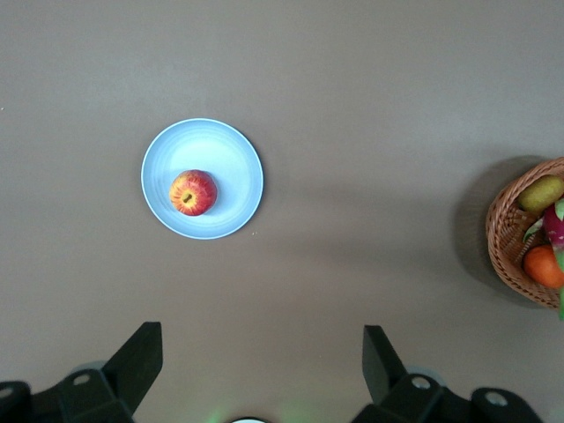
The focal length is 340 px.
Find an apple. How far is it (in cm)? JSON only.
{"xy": [192, 194], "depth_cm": 52.4}
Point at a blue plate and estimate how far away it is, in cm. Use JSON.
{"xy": [208, 145], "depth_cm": 56.5}
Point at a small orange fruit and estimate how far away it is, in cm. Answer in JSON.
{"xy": [541, 268], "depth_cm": 56.9}
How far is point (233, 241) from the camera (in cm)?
60.9
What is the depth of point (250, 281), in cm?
62.5
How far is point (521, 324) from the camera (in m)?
0.661
